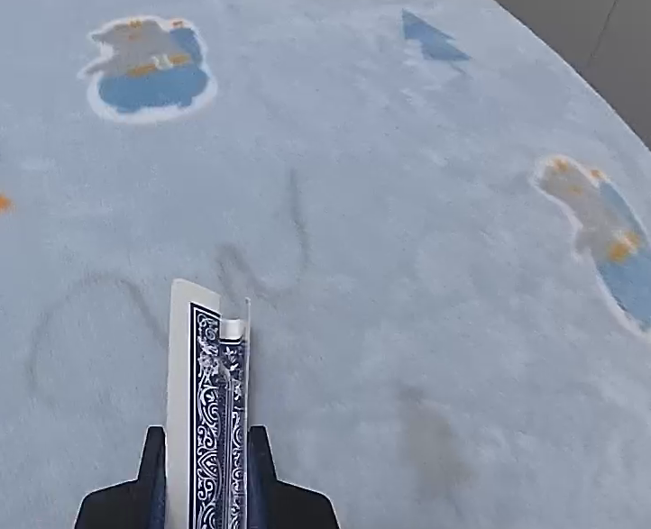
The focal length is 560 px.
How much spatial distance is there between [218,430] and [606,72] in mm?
794

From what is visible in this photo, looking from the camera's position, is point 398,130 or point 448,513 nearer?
point 448,513

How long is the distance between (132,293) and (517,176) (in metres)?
0.155

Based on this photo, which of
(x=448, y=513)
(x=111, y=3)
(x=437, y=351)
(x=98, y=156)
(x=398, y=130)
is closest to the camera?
(x=448, y=513)

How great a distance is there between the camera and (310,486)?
0.122 m

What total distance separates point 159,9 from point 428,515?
254 millimetres

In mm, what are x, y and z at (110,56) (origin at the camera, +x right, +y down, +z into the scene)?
(-89, -94, 218)

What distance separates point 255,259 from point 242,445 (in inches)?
2.43

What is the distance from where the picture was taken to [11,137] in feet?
0.579

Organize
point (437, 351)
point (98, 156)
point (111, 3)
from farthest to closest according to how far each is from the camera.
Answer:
point (111, 3) > point (98, 156) > point (437, 351)

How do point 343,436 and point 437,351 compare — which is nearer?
point 343,436

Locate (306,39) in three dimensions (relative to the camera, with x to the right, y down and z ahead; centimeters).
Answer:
(-0.5, -10.8, 25.2)

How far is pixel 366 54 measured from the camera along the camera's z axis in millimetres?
252

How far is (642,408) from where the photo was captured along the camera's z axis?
0.516 feet

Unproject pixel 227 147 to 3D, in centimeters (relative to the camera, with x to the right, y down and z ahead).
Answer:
(-3.3, -4.1, 19.0)

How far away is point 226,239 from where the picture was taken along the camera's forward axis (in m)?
0.163

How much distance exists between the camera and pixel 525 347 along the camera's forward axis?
0.530ft

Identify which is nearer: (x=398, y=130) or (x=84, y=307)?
(x=84, y=307)

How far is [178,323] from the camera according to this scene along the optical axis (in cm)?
11.8

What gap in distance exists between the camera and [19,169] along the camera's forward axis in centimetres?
16.7

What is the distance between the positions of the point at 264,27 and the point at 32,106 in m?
0.119

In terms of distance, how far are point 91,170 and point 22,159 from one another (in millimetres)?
28

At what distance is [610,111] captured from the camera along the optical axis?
0.924 feet
